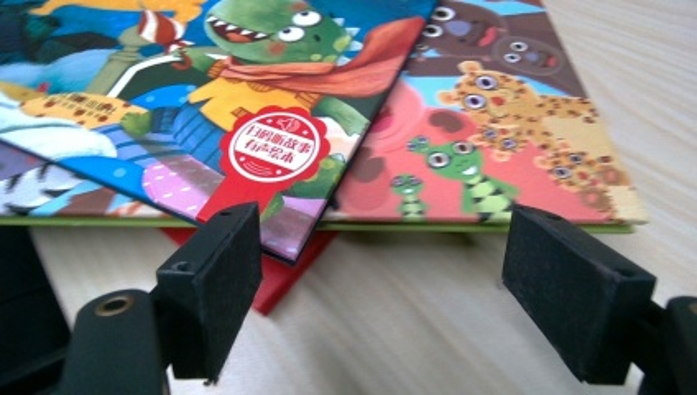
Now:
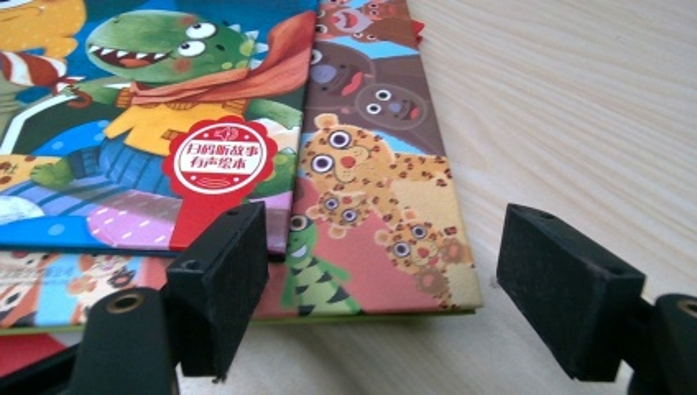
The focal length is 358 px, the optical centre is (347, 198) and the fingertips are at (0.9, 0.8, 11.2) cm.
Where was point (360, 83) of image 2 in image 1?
[495, 36]
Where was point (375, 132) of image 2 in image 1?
[518, 77]
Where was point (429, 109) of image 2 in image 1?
[565, 58]
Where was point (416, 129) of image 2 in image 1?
[556, 75]
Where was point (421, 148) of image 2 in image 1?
[564, 91]
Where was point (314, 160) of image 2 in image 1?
[466, 98]
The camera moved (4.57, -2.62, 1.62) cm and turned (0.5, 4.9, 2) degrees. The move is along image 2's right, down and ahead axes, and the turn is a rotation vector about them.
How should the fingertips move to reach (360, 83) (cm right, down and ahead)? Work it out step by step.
Match in image 1: (495, 36)
Lens distortion: small
Corrected for the turn = (495, 36) rotated by (-0.5, -4.9, -2) degrees = (454, 40)
Parallax in x = 454 - 360 = 94 px
Pixels from centre = 454 - 347 = 107 px
Depth = (focal length * move right - pixels from centre * move ahead) / parallax = (358 * 4.57 - 107 * 1.62) / 94 = (1636.06 - 173.34) / 94 = 1462.72 / 94 = 15.6 cm
Right of the camera = (x - centre x) * depth / focal length = (360 - 347) * 15.6 / 358 = 0.6 cm
Down from the camera = (y - centre y) * depth / focal length = (83 - 198) * 15.6 / 358 = -5.0 cm
From the fingertips = (right, down, depth) - fingertips = (0.6, -5.0, 15.6) - (0.9, 0.8, 11.2) = (-0.3, -5.8, 4.4) cm
Between the fingers? no
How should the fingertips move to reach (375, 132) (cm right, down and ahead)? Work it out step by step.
Match in image 1: (518, 77)
Lens distortion: small
Corrected for the turn = (518, 77) rotated by (-0.5, -4.9, -2) degrees = (477, 80)
Parallax in x = 477 - 375 = 102 px
Pixels from centre = 477 - 347 = 130 px
Depth = (focal length * move right - pixels from centre * move ahead) / parallax = (358 * 4.57 - 130 * 1.62) / 102 = (1636.06 - 210.6) / 102 = 1425.46 / 102 = 14.0 cm
Right of the camera = (x - centre x) * depth / focal length = (375 - 347) * 14.0 / 358 = 1.1 cm
Down from the camera = (y - centre y) * depth / focal length = (132 - 198) * 14.0 / 358 = -2.6 cm
From the fingertips = (right, down, depth) - fingertips = (1.1, -2.6, 14.0) - (0.9, 0.8, 11.2) = (0.2, -3.4, 2.8) cm
Between the fingers? no
